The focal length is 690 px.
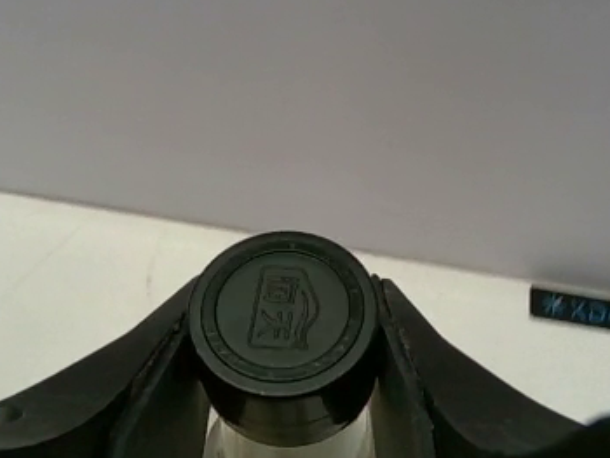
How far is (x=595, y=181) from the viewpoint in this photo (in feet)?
1.631

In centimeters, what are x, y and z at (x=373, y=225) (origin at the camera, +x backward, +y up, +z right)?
(-59.6, 0.3, 6.0)

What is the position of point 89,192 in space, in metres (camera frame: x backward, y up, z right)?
(-0.644, 0.034, -0.201)

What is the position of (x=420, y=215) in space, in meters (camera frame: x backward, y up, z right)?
(-0.570, 0.012, 0.097)

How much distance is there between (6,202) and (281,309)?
624mm

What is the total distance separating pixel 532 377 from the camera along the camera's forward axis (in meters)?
0.558

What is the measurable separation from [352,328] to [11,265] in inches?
22.90

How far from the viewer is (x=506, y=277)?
0.612m

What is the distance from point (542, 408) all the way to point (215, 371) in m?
0.051

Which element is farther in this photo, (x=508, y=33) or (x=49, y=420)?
(x=508, y=33)

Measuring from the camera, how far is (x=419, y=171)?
0.528 meters

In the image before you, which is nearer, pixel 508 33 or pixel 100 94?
pixel 508 33

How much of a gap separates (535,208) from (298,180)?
0.628 feet

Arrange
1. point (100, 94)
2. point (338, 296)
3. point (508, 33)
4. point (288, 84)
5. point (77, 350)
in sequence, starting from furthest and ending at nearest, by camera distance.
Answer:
point (77, 350)
point (100, 94)
point (288, 84)
point (508, 33)
point (338, 296)

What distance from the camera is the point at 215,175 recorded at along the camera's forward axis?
0.585m

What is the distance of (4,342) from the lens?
582 mm

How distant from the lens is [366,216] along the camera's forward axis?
0.587 metres

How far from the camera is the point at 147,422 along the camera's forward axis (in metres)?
0.086

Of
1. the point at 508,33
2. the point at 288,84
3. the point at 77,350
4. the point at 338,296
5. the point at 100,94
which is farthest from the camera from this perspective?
the point at 77,350

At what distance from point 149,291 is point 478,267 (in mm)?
295

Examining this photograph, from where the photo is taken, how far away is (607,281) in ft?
1.935

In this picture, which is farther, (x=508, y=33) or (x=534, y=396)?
(x=534, y=396)
